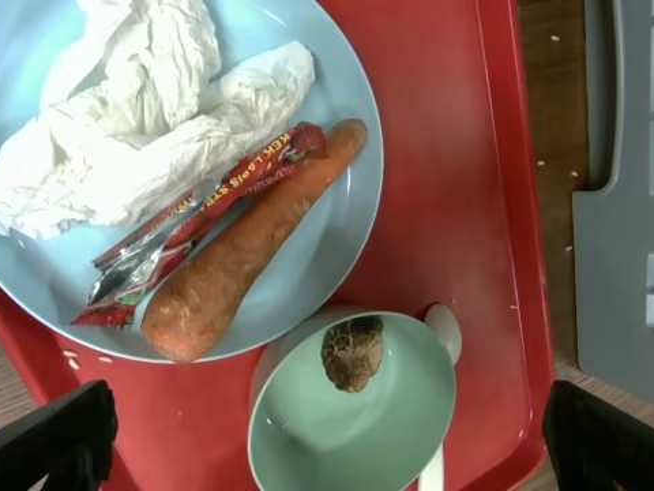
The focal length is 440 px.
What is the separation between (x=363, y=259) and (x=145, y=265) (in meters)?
0.127

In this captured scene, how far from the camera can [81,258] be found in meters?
0.201

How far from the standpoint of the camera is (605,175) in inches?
11.96

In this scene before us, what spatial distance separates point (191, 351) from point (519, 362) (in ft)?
0.825

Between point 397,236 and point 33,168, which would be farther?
point 397,236

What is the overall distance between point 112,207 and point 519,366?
11.85 inches

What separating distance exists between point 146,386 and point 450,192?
0.673 feet

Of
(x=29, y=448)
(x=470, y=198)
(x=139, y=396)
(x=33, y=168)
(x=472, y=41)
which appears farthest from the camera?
(x=470, y=198)

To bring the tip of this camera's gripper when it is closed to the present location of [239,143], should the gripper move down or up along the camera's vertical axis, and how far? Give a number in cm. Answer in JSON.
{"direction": "up", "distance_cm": 7.6}

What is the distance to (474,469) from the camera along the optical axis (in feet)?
1.107

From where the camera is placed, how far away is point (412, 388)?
0.269 metres

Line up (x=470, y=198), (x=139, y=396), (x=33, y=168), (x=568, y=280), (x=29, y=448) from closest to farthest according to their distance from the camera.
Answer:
(x=29, y=448)
(x=33, y=168)
(x=139, y=396)
(x=470, y=198)
(x=568, y=280)

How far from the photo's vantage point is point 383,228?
26.2 cm

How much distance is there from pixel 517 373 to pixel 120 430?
0.272m

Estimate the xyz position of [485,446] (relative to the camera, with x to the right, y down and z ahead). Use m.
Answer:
(0.122, 0.155, 0.337)

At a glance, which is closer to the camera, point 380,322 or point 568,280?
point 380,322

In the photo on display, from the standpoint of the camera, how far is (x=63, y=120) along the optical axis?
6.37 inches

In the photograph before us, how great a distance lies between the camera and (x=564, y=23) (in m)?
0.282

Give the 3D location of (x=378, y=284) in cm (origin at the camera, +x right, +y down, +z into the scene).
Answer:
(3.1, 2.4, 26.8)

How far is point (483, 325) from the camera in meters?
0.308

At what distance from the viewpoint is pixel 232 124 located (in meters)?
0.181

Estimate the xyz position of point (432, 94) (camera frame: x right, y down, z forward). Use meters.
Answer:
(0.061, -0.087, 0.255)

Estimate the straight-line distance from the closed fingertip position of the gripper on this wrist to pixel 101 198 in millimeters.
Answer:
117

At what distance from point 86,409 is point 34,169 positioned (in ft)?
0.367

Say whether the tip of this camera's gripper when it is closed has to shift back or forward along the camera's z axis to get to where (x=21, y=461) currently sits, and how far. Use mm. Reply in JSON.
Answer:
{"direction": "back", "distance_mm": 27}

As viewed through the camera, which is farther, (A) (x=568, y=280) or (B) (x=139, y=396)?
(A) (x=568, y=280)

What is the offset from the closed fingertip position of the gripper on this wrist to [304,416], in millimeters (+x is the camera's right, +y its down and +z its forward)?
(-14, 69, 171)
